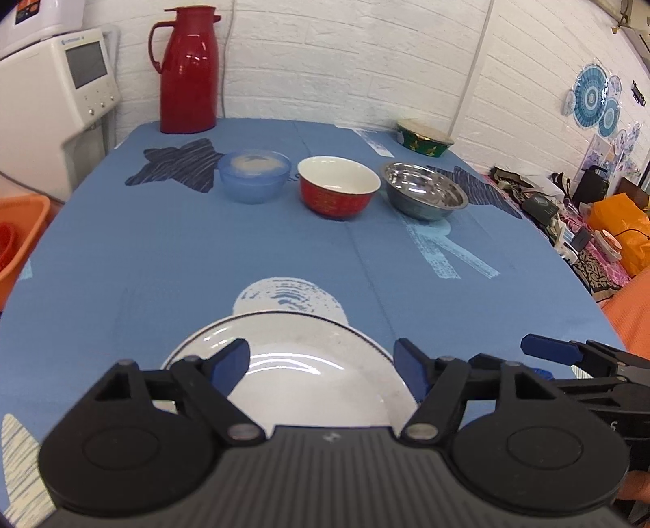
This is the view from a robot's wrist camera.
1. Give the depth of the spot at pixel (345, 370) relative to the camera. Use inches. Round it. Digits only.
9
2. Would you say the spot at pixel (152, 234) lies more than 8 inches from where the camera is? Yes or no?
Yes.
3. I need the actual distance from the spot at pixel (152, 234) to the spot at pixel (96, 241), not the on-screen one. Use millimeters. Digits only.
78
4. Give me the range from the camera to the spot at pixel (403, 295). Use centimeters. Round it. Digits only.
32
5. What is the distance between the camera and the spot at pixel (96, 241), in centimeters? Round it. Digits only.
28
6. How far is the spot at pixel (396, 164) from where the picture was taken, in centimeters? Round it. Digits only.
48
